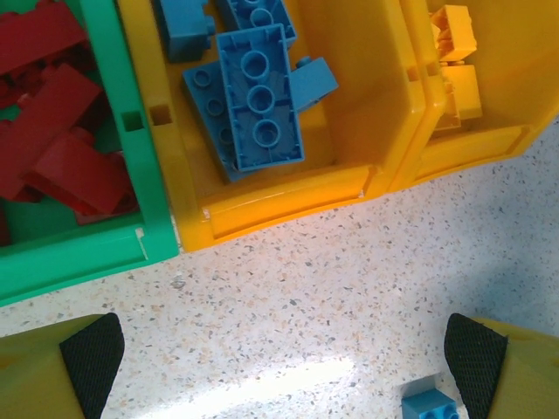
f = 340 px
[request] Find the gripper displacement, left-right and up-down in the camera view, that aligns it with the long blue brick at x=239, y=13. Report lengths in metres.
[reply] left by 0.026, up by 0.085
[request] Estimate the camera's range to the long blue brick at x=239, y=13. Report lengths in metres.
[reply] 0.189
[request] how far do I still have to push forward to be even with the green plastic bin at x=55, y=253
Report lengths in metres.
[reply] 0.047
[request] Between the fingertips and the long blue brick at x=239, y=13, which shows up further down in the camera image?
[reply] the fingertips
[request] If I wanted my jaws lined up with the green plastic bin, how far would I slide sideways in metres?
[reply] left by 0.095
